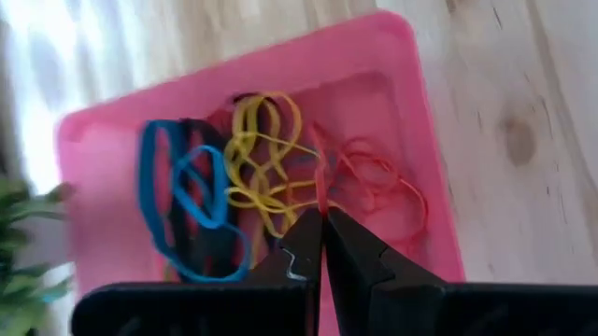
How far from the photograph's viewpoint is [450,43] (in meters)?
0.207

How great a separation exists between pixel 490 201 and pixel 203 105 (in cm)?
21.4

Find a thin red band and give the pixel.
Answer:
[319, 177]

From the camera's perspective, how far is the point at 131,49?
0.930 ft

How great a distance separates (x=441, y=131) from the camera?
20.9 cm

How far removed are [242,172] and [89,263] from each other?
13.9 centimetres

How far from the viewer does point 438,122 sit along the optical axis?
0.686ft

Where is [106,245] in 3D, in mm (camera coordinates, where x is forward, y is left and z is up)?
(243, 158, -61)

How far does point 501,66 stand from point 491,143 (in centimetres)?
5.1

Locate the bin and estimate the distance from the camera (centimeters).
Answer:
(103, 187), 25.1 centimeters

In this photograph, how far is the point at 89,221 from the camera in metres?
0.238

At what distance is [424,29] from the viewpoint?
211 millimetres

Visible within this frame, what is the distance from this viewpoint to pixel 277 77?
20.8cm

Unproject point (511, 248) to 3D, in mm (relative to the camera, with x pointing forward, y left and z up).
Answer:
(197, -138, -51)

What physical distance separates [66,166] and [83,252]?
68 millimetres

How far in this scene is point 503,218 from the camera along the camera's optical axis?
19.8 cm

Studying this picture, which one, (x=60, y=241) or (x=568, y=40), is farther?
(x=60, y=241)

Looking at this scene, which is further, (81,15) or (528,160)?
(81,15)

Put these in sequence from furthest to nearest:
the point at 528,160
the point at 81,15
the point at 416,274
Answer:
the point at 81,15 → the point at 528,160 → the point at 416,274
